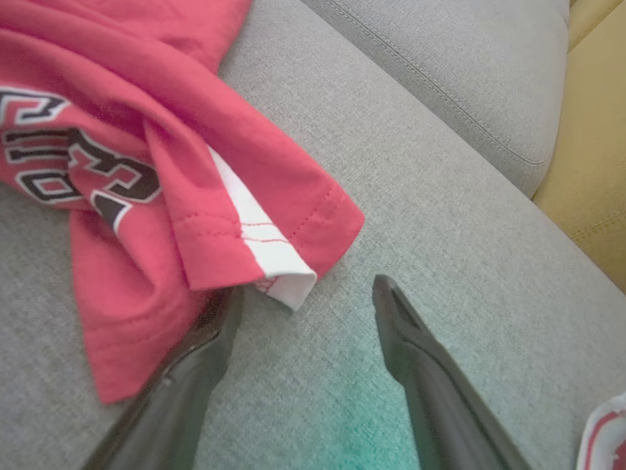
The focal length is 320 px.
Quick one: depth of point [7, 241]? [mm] 86 mm
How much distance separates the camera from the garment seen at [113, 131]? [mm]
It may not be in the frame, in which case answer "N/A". 81 mm
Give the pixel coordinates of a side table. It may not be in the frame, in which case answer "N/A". N/A
